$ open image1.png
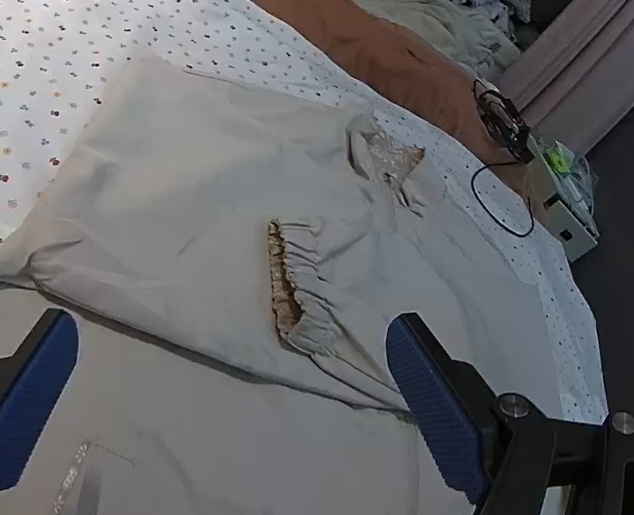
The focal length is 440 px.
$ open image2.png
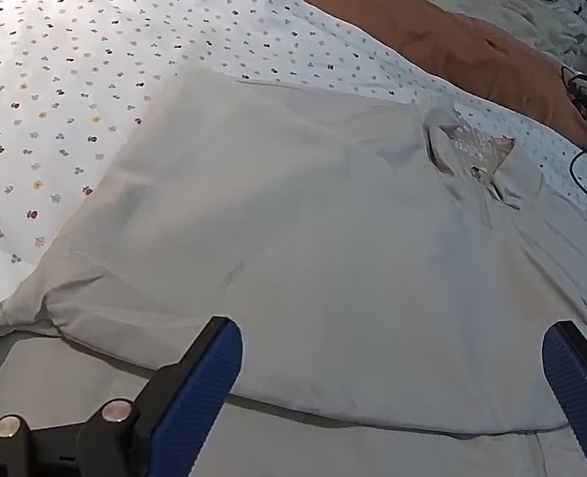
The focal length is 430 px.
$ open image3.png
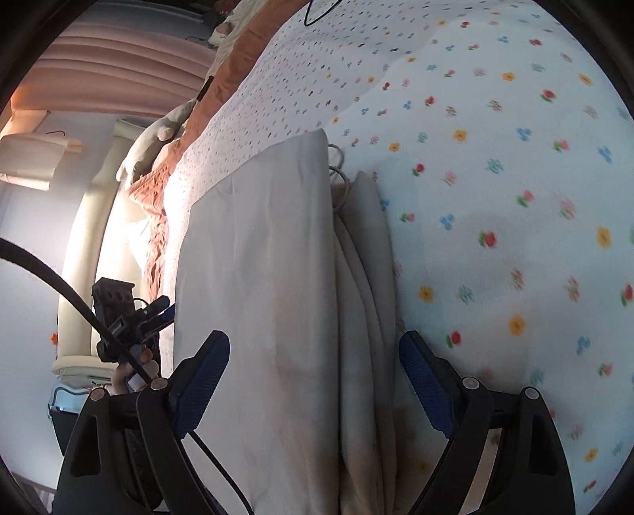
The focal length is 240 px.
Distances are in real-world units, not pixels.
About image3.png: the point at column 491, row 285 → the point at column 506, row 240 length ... 0.8 in
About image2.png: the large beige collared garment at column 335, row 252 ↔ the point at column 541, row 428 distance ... 7.7 in
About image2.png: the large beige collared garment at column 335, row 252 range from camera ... 11.8 in
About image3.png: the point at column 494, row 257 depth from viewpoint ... 3.4 in
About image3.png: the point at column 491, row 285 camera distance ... 3.4 in
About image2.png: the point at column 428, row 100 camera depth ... 18.4 in
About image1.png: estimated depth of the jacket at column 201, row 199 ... 12.8 in
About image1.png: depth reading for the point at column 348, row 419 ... 12.4 in
